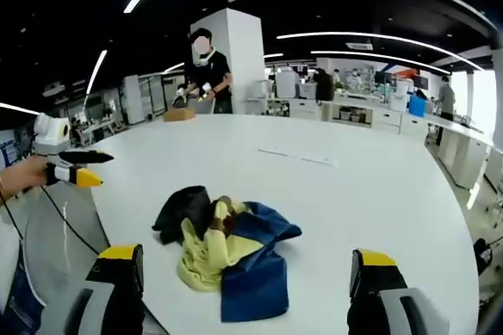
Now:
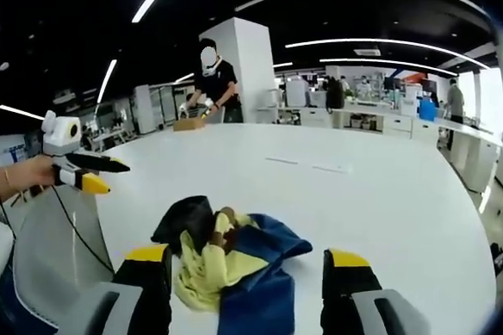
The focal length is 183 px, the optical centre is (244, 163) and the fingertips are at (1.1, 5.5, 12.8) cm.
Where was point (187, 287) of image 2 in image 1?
[190, 270]
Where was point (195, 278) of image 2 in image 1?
[198, 261]
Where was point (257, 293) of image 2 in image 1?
[254, 272]
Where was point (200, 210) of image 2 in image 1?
[199, 199]
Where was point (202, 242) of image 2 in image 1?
[203, 228]
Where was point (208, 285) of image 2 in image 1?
[210, 267]
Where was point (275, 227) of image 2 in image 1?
[268, 214]
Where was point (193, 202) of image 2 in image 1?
[192, 192]
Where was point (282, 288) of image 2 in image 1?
[275, 269]
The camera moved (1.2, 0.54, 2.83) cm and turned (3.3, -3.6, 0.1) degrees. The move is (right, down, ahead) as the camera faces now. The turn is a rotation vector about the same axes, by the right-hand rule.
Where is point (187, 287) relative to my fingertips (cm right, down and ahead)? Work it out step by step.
Same point in image 1: (190, 270)
Lens distortion: too large to triangulate
Estimated depth ≈ 19.8 cm
Right of the camera ≈ -7.7 cm
Down from the camera ≈ 16.7 cm
From the fingertips = (right, down, depth) − fingertips = (-7.7, 16.7, 19.8) − (1.1, 5.5, 12.8) = (-8.8, 11.2, 7.0) cm
Between the fingers? no
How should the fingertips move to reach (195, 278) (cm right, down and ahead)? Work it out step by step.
Same point in image 1: (198, 261)
Lens distortion: too large to triangulate
Estimated depth ≈ 19.5 cm
Right of the camera ≈ -6.3 cm
Down from the camera ≈ 14.7 cm
From the fingertips = (right, down, depth) − fingertips = (-6.3, 14.7, 19.5) − (1.1, 5.5, 12.8) = (-7.4, 9.2, 6.7) cm
Between the fingers? no
